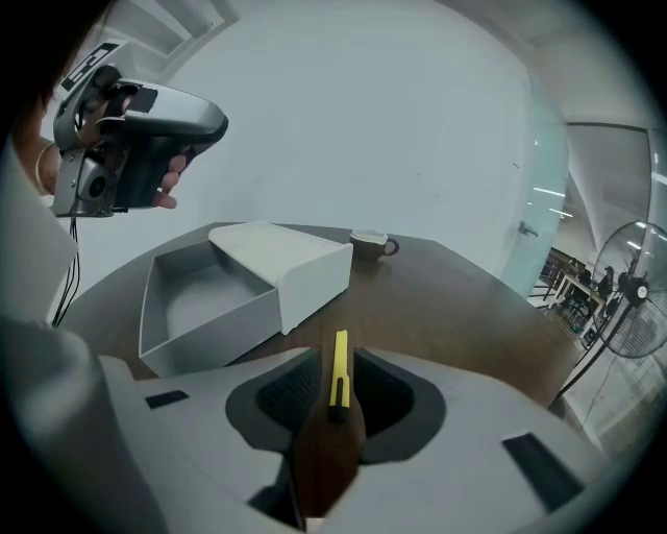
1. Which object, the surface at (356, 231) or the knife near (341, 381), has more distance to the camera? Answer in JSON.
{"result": "surface at (356, 231)"}
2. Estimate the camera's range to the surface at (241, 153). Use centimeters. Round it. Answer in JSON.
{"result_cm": 60}
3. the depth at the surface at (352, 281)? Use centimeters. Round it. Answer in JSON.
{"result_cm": 33}
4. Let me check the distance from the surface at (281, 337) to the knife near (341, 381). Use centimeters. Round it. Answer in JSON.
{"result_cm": 9}
